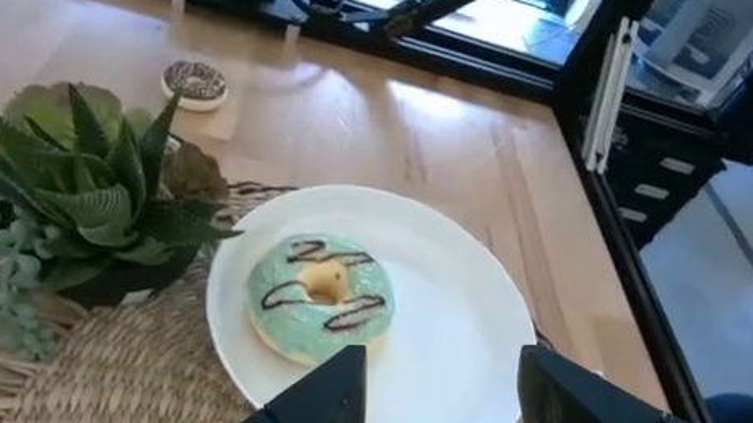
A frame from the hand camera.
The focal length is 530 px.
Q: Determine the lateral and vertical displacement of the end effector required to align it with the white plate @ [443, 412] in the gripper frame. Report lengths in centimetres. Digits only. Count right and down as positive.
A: [2.2, 11.8]
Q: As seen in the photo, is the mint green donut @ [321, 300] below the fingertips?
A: no
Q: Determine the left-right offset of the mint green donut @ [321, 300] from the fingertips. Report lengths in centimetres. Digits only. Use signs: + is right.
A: -4.6
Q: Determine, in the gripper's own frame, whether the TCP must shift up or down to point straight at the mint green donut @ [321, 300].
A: down
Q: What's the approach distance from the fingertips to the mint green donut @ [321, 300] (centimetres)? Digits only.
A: 17.6
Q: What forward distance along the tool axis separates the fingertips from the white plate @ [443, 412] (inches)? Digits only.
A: 6.2
